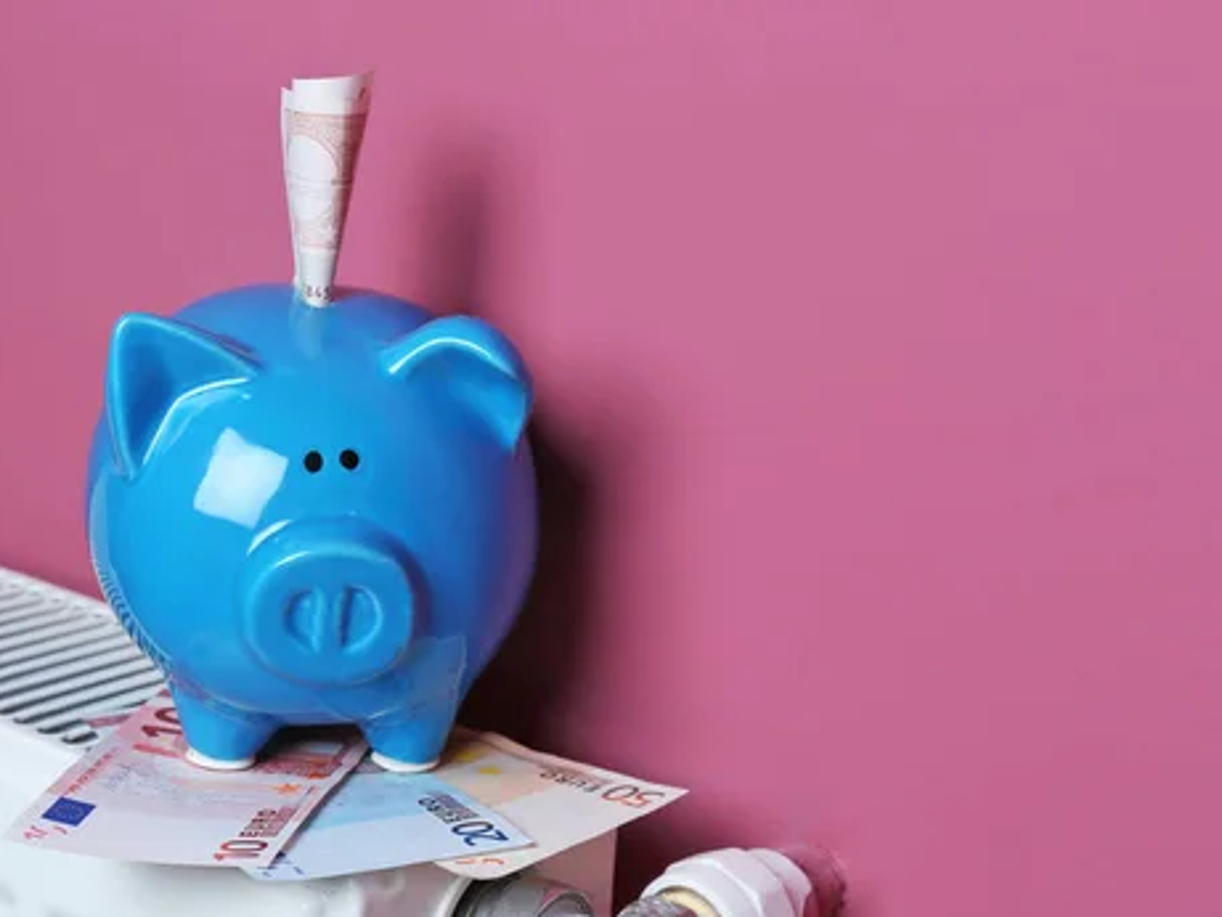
### I'm wondering whether the blue piggy bank @ (x=311, y=512) is less wide than 23 cm. Answer in JSON.
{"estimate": true}

### camera to the rolled banknote in slot @ (x=322, y=173) distance pls
Answer in cm. Answer in JSON.
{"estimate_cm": 79.2}

### what depth is the blue piggy bank @ (x=311, y=512) at
Answer in cm. Answer in JSON.
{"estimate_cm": 74.4}

